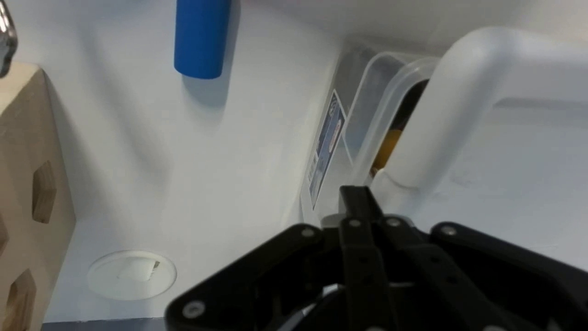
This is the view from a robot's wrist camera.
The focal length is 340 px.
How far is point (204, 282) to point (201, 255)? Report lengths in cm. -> roughly 27.8 cm
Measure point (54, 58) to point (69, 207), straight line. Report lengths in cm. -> About 12.3 cm.
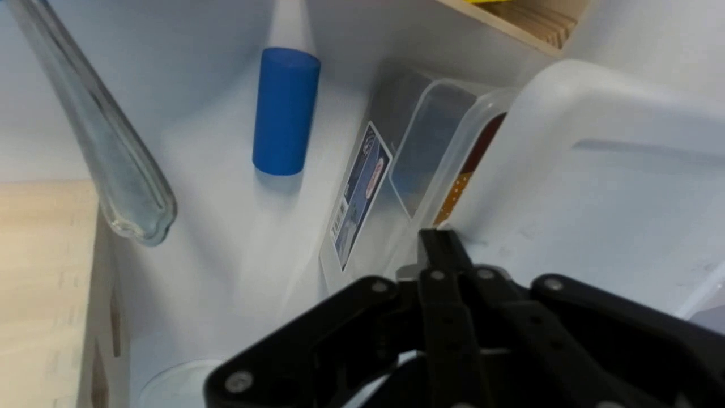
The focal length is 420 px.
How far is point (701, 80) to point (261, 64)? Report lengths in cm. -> roughly 40.8 cm
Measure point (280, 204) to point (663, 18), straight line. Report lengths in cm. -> About 32.2 cm.
